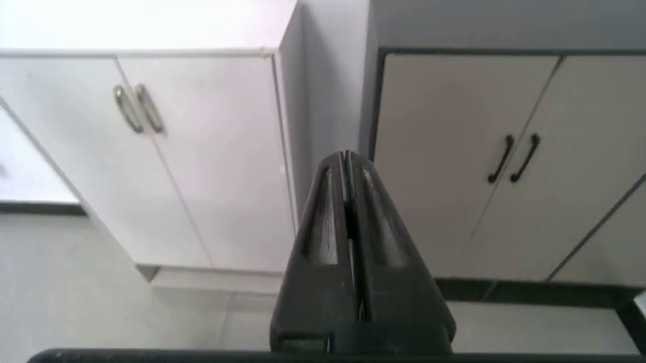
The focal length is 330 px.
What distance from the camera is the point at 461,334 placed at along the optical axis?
1068 millimetres

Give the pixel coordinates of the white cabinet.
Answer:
(151, 151)
